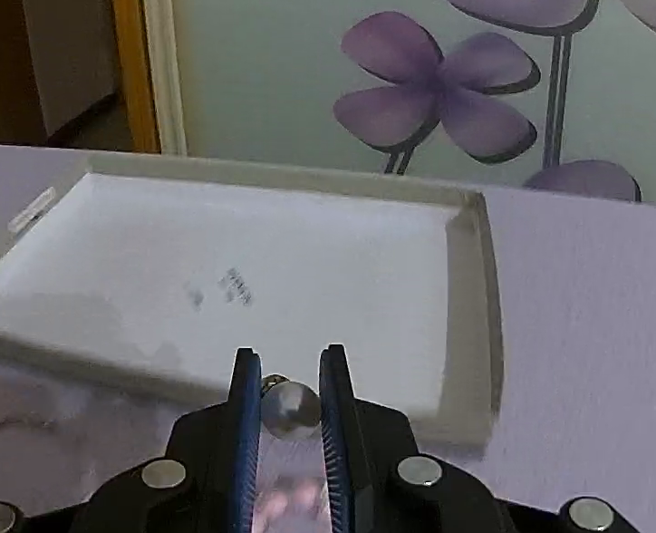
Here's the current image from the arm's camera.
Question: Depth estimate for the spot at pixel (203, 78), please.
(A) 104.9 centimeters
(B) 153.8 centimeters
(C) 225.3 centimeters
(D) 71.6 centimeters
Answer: D

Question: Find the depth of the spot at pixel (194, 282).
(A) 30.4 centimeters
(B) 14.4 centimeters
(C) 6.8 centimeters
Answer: A

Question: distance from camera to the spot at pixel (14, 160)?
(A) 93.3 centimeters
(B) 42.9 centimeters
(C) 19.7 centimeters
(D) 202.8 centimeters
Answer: B

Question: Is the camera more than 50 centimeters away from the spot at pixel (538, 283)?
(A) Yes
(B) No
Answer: B

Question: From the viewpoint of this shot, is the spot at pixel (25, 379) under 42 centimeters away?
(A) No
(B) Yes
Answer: B

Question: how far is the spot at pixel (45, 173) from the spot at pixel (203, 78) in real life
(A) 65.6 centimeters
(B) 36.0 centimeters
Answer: B

